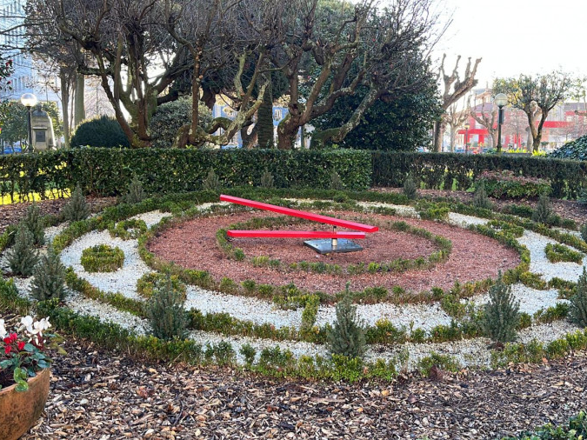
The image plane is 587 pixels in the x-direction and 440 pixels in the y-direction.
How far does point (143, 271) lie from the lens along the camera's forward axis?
704 centimetres

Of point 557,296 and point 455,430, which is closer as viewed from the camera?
point 455,430

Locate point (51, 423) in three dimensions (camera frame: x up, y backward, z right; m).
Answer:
(-1.30, -3.83, -1.55)

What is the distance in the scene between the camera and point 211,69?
14175mm

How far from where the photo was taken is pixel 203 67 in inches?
557

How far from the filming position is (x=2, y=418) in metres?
3.41

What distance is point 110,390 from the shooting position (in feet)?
14.1

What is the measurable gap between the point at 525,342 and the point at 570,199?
9076mm

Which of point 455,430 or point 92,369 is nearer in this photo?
point 455,430

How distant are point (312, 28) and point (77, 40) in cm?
515

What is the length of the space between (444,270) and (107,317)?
3.96 metres

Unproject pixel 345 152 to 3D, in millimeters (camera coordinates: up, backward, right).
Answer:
(1628, -13955, 1265)

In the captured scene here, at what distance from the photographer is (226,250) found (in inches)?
300

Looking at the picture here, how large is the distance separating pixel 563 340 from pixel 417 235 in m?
4.29

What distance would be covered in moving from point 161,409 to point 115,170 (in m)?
8.48

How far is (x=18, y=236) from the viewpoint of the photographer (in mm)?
6805

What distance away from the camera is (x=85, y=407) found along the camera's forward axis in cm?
404

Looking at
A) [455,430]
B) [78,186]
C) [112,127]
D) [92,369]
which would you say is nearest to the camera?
[455,430]

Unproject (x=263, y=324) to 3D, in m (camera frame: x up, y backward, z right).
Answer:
(-0.95, -5.30, -0.27)

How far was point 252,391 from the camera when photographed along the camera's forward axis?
4271 mm

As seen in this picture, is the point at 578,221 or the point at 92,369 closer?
the point at 92,369

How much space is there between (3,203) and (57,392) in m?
8.41

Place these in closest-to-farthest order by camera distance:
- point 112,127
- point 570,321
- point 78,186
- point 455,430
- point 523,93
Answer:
1. point 455,430
2. point 570,321
3. point 78,186
4. point 112,127
5. point 523,93
